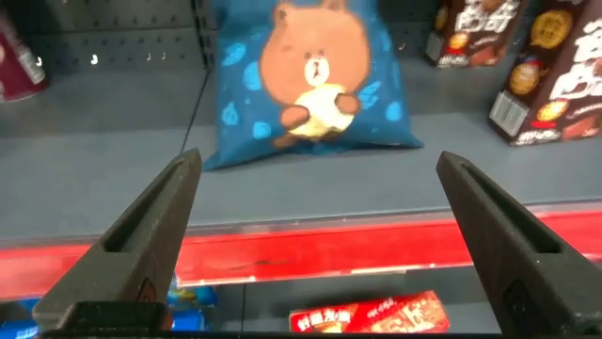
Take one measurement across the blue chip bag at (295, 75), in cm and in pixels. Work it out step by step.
Actual size ≈ 15.1 cm
Opposite edges: (219, 84), (398, 64)
Size in pixels = √((398 - 219)² + (84 - 64)²) = 180 px
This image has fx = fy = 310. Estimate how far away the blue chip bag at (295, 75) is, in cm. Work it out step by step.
Distance from the camera = focal length × actual size / size in pixels = 310 × 15.1 / 180 = 26.0 cm
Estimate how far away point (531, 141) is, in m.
0.288
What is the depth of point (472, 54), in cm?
40.6
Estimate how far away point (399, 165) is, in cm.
27.8
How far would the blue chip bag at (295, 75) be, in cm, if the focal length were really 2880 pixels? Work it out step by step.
Distance from the camera = focal length × actual size / size in pixels = 2880 × 15.1 / 180 = 241.6 cm
